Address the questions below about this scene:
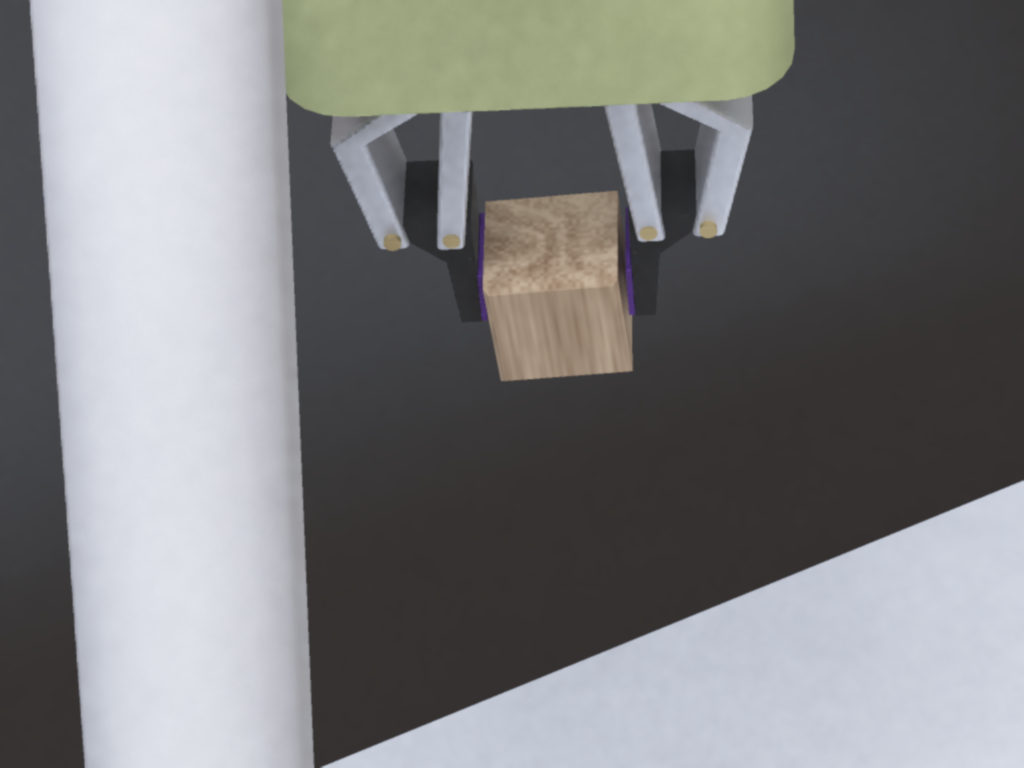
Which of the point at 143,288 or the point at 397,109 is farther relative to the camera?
the point at 397,109

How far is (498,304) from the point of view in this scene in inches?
35.77

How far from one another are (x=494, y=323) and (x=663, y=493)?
1.527ft

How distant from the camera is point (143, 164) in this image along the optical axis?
0.601 metres

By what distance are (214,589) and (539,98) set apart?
0.244 m

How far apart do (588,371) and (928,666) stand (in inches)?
12.87

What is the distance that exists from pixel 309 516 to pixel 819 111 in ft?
0.817

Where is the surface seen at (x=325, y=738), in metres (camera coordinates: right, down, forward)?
(-0.069, 0.132, 1.321)

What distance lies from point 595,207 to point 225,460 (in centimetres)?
31.0

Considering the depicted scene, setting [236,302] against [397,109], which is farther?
[397,109]

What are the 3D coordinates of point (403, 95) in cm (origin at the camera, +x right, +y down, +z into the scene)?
(-2.6, -6.9, 84.7)

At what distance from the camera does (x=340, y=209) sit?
122.8 cm

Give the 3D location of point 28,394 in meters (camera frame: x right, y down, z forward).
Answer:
(-0.161, 0.003, 1.184)

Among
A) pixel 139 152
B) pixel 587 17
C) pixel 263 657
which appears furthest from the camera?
pixel 587 17

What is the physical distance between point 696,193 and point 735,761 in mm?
323

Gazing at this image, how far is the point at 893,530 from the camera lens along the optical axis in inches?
57.29

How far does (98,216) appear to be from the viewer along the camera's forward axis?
0.607m

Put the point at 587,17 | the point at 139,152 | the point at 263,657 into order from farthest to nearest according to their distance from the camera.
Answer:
1. the point at 587,17
2. the point at 263,657
3. the point at 139,152

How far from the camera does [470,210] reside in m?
0.898

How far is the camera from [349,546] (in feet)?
4.234

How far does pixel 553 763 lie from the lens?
1171mm

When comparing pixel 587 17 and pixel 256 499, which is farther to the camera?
pixel 587 17

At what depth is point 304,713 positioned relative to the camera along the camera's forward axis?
0.663 metres
